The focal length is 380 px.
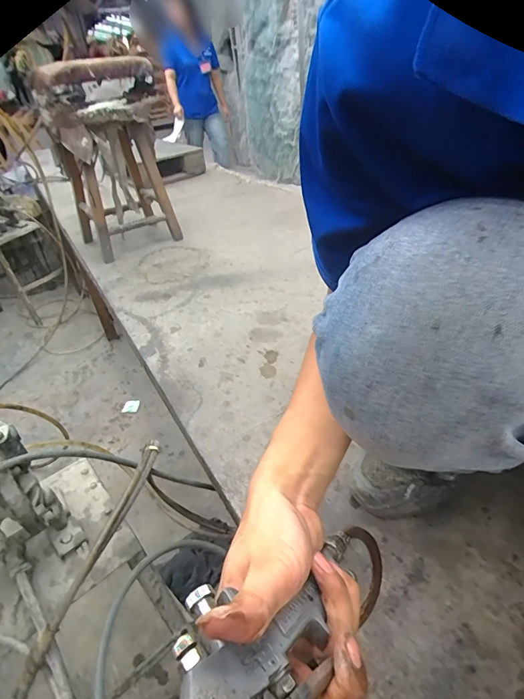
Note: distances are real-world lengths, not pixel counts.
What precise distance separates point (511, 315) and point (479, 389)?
3.2cm

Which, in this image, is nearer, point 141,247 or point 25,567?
point 25,567

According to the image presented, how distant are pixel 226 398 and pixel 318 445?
1.389 feet

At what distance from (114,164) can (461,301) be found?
4.244 ft

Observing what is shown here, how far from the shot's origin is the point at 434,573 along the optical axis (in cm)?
45.8

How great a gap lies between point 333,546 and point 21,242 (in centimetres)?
243.8

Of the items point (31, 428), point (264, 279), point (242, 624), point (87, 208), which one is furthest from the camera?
point (31, 428)

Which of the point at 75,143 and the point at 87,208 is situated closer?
the point at 75,143

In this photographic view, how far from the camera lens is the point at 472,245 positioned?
16.8cm

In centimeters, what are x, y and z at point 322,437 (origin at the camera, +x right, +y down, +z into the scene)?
(5.2, 7.5, 32.8)

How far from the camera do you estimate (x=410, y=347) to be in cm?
16.9

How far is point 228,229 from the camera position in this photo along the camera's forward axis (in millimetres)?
1482

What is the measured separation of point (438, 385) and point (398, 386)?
0.018m

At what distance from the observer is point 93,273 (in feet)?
4.102

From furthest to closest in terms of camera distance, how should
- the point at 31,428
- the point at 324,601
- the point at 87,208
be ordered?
1. the point at 31,428
2. the point at 87,208
3. the point at 324,601

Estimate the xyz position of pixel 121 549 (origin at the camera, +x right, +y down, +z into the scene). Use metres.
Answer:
(-0.219, 0.313, 0.599)

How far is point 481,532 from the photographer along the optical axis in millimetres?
491

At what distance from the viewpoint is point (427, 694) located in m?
0.376

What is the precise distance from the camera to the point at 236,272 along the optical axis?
1168 millimetres

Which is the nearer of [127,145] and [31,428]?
[127,145]

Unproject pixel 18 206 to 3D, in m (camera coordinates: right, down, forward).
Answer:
(-1.359, -0.796, 2.142)

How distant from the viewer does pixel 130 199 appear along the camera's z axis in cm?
128.8

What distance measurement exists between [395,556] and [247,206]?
5.106 ft
